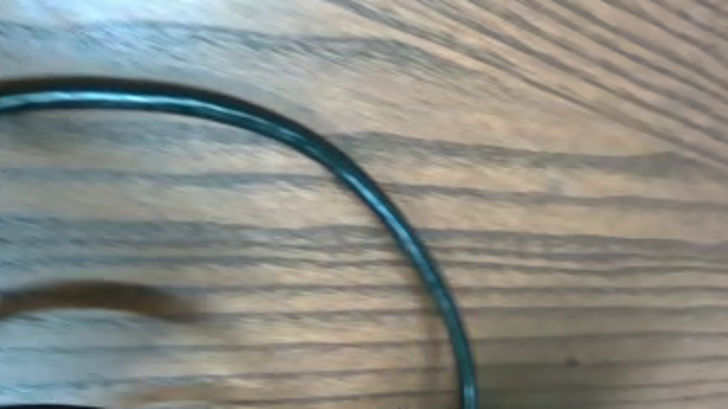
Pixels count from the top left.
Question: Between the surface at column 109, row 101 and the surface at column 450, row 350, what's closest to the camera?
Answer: the surface at column 109, row 101

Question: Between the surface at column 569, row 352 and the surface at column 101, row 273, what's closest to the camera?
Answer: the surface at column 101, row 273

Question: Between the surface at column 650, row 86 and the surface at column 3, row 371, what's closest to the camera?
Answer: the surface at column 3, row 371

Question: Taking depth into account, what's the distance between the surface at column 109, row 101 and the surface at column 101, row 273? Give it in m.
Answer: 0.033 metres

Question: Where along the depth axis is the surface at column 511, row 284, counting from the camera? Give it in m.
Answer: 0.185 metres

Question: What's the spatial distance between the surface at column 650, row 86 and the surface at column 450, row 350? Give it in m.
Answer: 0.083 metres

